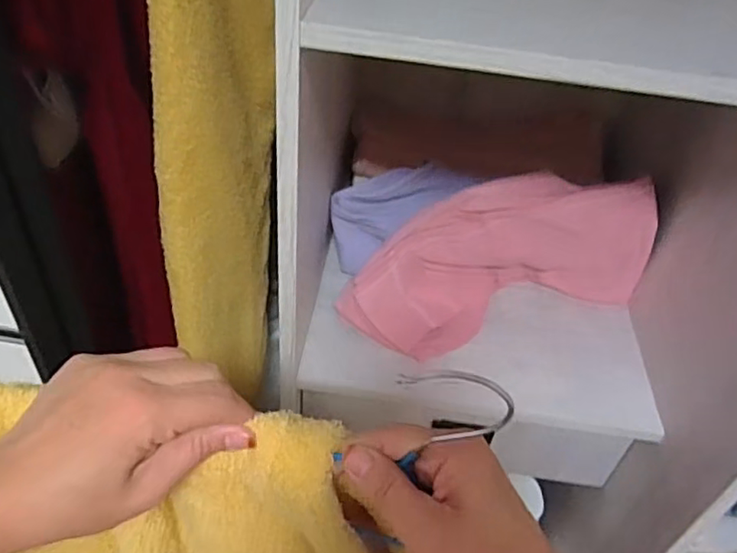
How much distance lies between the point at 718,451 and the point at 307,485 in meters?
0.436

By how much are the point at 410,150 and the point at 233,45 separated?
19.05 inches

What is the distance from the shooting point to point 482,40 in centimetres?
88.4

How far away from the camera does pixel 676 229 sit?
27.06 inches

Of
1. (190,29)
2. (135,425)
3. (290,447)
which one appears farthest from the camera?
(190,29)

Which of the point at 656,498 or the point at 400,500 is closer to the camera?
the point at 400,500

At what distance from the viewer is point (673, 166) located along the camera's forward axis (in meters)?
0.708

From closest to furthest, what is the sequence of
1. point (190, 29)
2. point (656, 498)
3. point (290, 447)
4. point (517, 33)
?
1. point (290, 447)
2. point (190, 29)
3. point (656, 498)
4. point (517, 33)

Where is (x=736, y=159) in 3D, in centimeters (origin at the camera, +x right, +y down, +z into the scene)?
(35.8, -11.4, 58.9)

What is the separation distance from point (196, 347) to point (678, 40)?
0.699 m

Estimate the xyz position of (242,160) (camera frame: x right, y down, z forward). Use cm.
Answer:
(-12.9, -11.9, 62.1)

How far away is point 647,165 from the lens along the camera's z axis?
778 millimetres

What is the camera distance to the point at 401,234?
0.700 m

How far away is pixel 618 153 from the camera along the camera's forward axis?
2.867ft

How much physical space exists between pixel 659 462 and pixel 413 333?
0.299 meters

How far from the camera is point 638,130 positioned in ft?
2.663

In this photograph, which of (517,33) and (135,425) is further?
(517,33)

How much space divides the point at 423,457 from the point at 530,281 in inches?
21.33

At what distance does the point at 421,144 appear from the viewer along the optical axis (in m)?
0.990

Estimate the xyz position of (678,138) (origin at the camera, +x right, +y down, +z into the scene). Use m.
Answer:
(0.361, -0.161, 0.704)

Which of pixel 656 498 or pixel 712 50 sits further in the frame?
pixel 712 50

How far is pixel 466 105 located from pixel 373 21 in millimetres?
195

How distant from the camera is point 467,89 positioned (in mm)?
924
